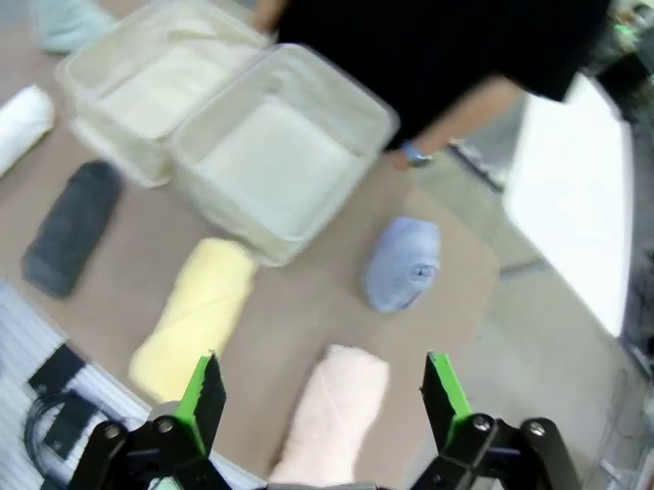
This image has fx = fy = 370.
depth of point x=499, y=349 (cm) ... 181
distance from camera to point x=213, y=319 (cm) ... 46
depth order point x=579, y=198 vs point x=249, y=112 - farther ... point x=579, y=198
farther target (point x=488, y=384, point x=585, y=310) ... point x=585, y=310
depth at point x=587, y=368 (cm) ... 205
